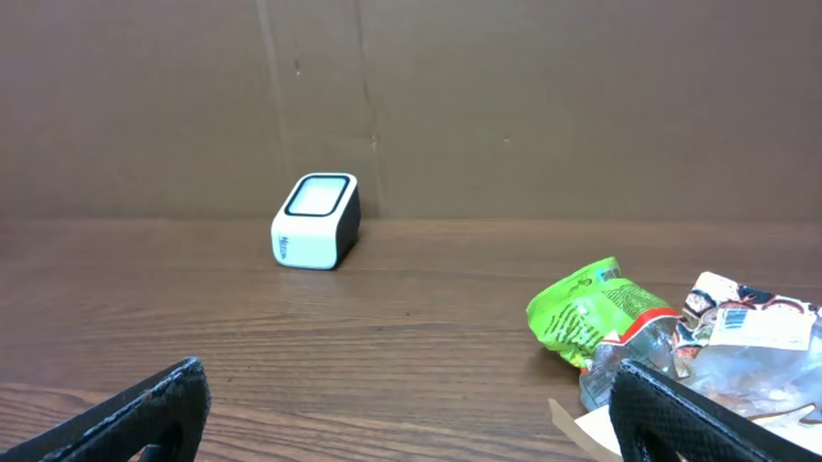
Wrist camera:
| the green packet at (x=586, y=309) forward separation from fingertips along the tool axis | 21.1 cm |
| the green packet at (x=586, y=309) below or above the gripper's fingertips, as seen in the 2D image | Above |
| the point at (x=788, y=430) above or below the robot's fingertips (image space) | Below |
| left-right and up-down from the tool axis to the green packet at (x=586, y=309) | Right 14.5 cm; down 13.0 cm |
